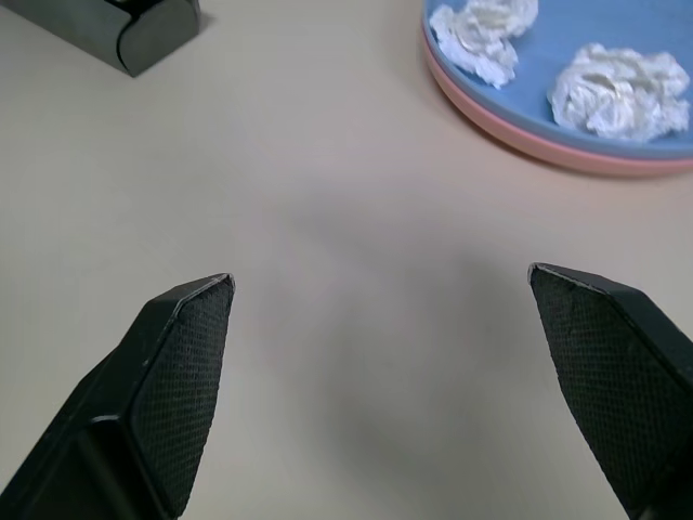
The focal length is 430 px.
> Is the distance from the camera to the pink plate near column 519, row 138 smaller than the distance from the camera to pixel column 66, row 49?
yes
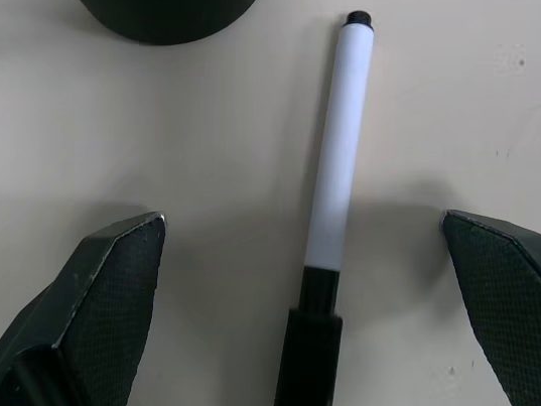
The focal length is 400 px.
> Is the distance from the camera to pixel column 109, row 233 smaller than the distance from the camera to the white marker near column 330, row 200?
yes
